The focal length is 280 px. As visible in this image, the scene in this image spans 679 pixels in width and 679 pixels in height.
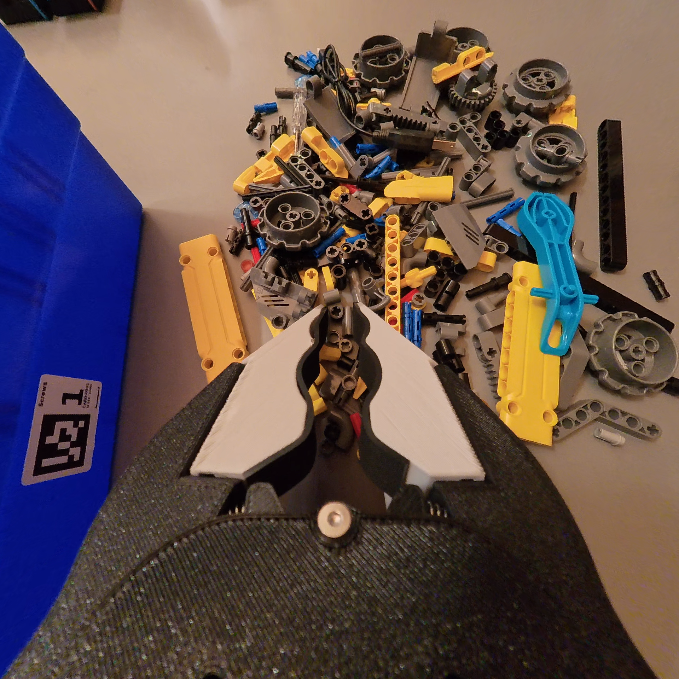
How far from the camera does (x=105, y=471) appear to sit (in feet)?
0.453

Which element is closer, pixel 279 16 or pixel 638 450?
pixel 638 450

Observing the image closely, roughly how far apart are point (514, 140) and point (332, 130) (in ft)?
0.375

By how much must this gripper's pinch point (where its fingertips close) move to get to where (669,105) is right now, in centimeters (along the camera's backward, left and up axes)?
(-3.2, -21.4, 13.7)

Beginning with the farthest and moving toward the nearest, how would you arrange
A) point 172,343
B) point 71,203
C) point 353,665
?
1. point 172,343
2. point 71,203
3. point 353,665

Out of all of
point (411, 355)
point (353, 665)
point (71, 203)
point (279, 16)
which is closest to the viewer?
point (353, 665)

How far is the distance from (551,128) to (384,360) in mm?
186

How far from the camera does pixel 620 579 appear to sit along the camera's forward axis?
122 mm

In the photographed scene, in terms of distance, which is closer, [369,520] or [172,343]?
[369,520]

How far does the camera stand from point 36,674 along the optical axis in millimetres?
39

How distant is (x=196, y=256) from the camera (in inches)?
6.50

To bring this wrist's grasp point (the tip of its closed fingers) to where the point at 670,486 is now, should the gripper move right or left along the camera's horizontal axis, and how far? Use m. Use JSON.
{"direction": "right", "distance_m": 0.151}

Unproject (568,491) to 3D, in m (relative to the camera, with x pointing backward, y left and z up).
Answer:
(-0.132, -0.106, -0.070)

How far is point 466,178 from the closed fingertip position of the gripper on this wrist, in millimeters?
117

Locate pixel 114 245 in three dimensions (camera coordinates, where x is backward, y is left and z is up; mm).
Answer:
(-153, 121, 50)

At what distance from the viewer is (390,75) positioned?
0.191m

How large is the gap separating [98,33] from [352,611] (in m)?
0.397

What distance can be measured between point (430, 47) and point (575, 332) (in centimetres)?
19.4

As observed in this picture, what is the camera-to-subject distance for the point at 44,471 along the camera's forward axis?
0.109 meters

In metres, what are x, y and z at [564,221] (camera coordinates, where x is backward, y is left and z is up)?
(-0.153, -0.121, 0.064)

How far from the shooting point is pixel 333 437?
138 mm

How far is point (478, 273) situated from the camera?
162 mm

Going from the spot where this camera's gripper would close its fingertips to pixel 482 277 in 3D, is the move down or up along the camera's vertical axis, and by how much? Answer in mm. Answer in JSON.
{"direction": "up", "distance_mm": 21}

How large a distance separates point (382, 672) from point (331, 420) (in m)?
0.103

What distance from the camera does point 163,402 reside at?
0.152 metres

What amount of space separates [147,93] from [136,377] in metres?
0.213

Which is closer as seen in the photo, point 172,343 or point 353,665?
point 353,665
